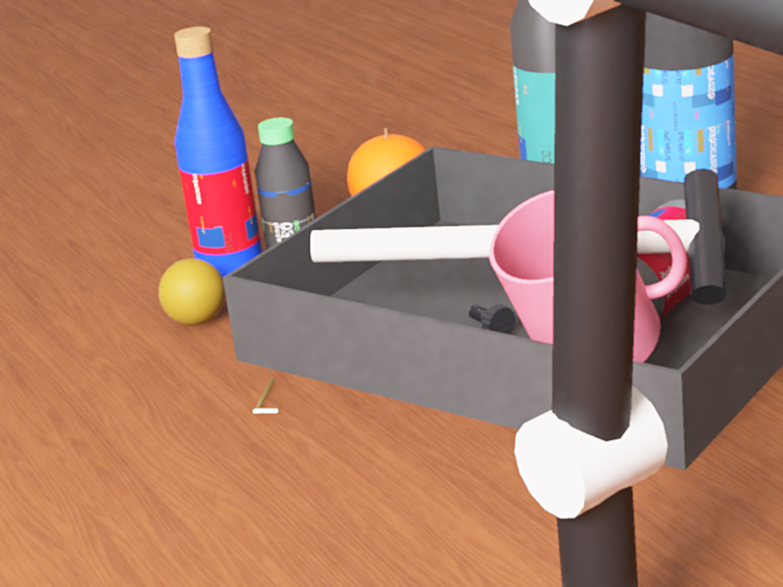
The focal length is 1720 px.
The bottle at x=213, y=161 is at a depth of 1.46 meters.
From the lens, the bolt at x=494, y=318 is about 1.36 meters away.
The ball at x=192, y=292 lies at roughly 1.43 meters from the camera.
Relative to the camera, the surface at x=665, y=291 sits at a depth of 1.23 meters.
